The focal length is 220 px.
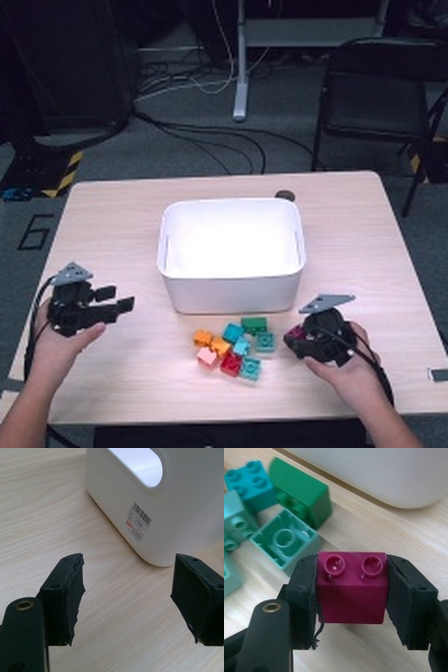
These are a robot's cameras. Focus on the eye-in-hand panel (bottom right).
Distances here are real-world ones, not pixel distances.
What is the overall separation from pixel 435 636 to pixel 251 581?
12.0 centimetres

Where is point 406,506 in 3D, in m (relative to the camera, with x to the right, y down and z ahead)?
(0.048, -0.036, 0.146)

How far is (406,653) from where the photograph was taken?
4.99 inches

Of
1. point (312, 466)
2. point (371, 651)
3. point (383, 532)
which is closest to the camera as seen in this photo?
point (371, 651)

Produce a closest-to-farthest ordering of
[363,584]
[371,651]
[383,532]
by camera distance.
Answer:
[363,584] < [371,651] < [383,532]

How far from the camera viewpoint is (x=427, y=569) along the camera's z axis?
5.64 inches

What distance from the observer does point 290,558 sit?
0.454 feet

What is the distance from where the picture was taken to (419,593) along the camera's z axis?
0.07 m

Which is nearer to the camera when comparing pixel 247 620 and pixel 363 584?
pixel 363 584

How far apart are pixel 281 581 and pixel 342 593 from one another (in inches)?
2.64

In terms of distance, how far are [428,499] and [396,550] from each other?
3.9cm

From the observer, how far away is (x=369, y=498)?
0.547 feet

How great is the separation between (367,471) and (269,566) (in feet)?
0.30

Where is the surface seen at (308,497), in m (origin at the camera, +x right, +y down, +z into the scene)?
(-0.017, -0.039, 0.134)

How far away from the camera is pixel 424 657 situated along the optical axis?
125 millimetres

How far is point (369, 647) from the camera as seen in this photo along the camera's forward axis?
0.13 meters

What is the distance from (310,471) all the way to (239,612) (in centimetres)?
12.4

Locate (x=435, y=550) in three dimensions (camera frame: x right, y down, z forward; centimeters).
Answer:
(6.7, -0.6, 14.7)

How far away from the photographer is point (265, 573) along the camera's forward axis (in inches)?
5.92

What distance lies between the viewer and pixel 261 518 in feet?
0.55

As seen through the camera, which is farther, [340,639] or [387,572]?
[340,639]

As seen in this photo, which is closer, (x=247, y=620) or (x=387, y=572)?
(x=387, y=572)

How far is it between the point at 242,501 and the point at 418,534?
12.7 cm
